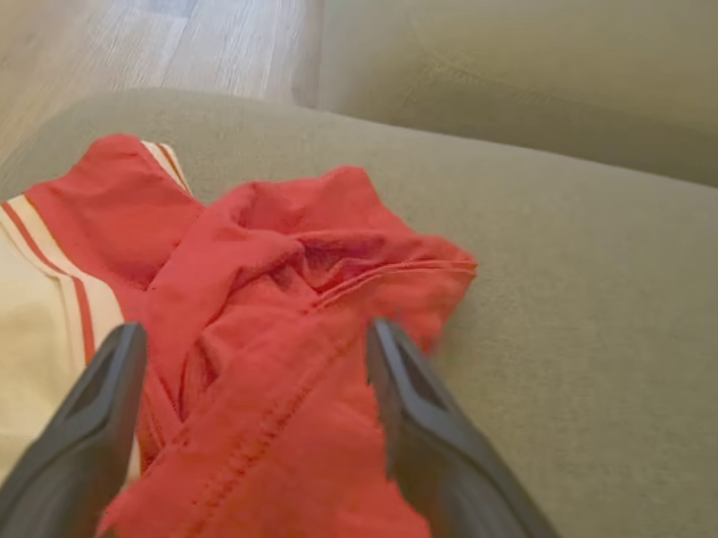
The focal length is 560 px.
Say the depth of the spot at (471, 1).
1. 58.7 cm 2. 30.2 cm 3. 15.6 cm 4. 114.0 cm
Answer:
1.
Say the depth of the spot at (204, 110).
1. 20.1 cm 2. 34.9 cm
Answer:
2.
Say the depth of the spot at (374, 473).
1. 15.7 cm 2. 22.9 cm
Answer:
1.
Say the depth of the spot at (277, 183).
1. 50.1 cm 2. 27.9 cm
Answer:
2.
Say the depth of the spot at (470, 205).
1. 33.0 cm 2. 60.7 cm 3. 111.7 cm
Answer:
1.
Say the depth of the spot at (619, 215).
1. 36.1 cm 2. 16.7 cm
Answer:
1.
